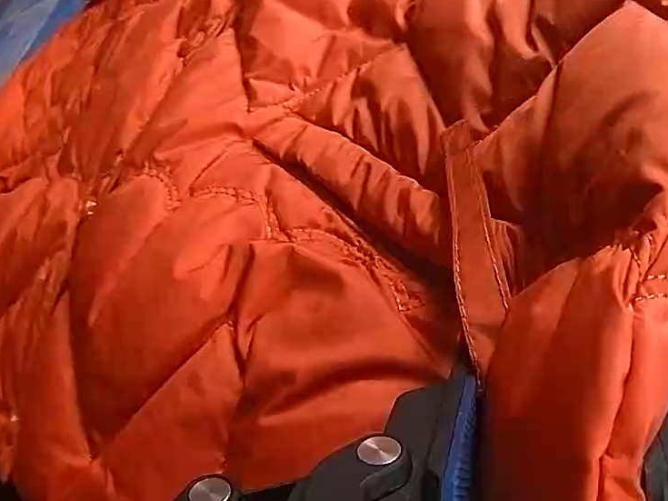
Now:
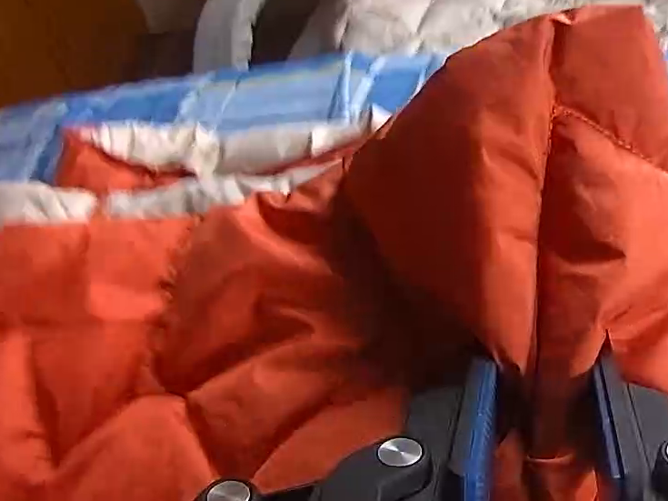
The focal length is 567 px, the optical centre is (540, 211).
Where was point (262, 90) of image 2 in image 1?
out of view
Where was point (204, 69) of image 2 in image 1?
out of view
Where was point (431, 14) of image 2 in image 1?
out of view
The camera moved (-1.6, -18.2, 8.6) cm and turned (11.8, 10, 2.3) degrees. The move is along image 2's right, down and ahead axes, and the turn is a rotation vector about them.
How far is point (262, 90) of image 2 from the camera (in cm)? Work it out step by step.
In image 1: out of view, so can't triangulate
Estimated depth ≈ 37.4 cm
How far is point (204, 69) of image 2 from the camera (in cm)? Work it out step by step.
In image 1: out of view, so can't triangulate
Estimated depth ≈ 52.9 cm
